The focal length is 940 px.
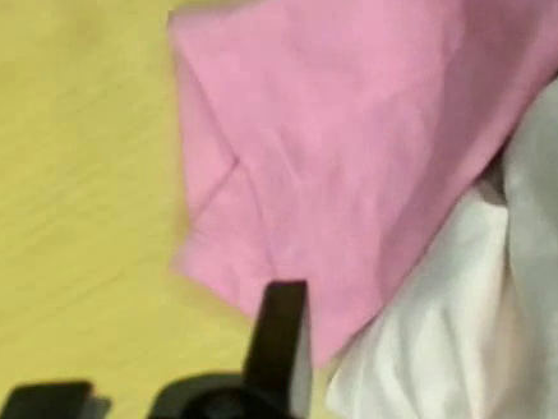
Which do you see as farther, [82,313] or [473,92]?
[82,313]

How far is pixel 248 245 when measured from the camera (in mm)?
341

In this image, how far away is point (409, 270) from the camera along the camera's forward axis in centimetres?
31.4

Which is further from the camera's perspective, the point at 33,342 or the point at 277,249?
the point at 33,342

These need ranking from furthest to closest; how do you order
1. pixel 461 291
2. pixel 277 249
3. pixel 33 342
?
pixel 33 342 > pixel 277 249 > pixel 461 291

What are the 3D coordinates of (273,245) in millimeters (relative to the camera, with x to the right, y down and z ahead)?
(-1, 13, 338)

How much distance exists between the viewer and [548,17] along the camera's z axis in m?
0.273

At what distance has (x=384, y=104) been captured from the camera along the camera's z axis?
0.320 meters

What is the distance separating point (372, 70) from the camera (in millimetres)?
318

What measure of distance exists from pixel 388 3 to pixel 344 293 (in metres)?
0.103

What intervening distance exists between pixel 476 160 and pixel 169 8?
0.137m

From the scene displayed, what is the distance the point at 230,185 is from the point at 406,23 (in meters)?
0.085

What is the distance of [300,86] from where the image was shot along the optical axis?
0.326m

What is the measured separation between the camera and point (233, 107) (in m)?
0.335

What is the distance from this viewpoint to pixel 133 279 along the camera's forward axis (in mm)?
379

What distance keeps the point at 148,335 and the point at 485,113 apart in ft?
0.542

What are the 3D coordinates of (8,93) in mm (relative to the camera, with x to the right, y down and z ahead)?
(-105, -46, 387)

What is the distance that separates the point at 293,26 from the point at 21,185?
0.448ft

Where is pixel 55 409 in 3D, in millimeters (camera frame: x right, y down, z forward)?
(-26, 24, 115)

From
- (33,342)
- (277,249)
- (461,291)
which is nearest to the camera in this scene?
(461,291)

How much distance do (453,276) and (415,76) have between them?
77 millimetres

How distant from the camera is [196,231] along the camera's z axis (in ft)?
1.143
